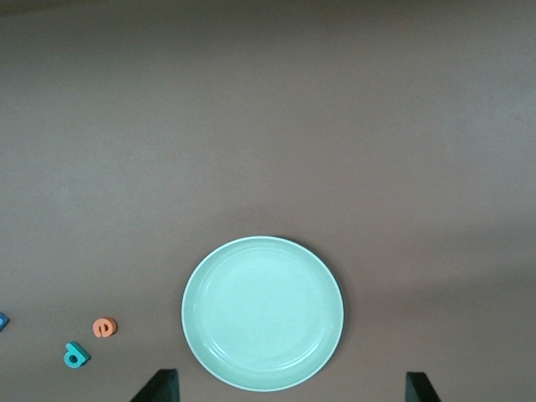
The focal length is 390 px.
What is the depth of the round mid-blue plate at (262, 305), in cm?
48.0
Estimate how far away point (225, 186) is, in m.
0.478
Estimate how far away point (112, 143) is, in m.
0.471
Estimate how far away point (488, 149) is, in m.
0.476
